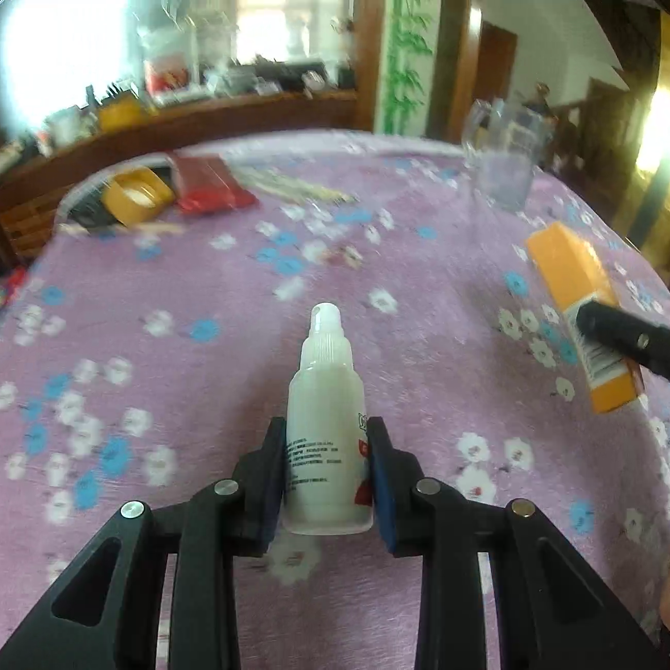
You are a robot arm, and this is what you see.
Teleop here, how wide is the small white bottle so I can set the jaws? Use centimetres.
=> 2.8
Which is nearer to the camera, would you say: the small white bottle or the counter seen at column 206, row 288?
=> small white bottle
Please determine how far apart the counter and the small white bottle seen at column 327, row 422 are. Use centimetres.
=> 16.4
